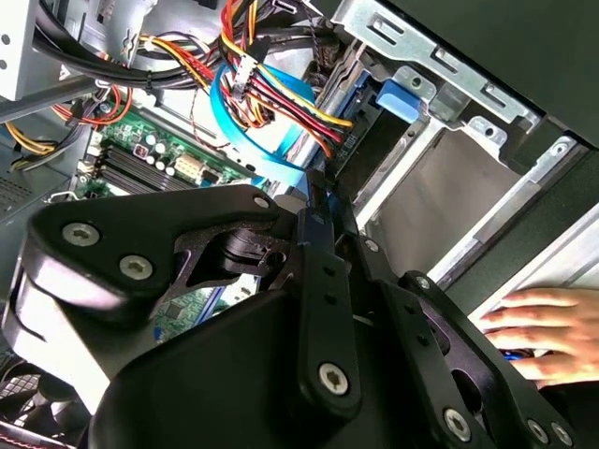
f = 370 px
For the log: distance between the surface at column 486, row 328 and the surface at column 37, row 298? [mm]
431
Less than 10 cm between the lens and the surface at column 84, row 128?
No.
